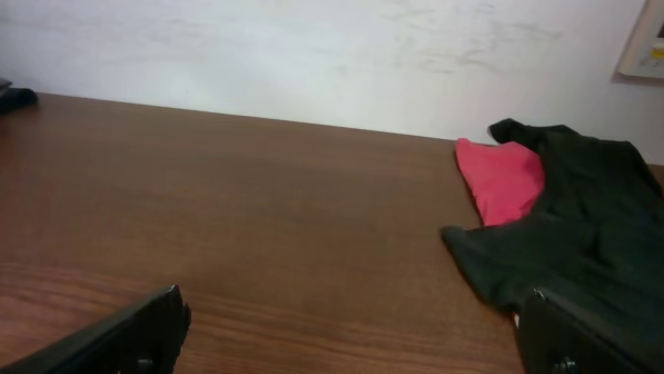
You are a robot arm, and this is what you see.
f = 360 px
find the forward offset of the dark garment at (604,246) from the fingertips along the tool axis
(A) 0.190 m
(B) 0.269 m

A

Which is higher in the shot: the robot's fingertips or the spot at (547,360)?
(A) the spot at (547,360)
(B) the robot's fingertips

B

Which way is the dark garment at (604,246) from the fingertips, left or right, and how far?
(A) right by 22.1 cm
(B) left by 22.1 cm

A

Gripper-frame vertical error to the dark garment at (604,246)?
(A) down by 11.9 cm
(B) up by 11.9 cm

A

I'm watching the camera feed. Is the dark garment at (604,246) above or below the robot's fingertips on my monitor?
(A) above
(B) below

A

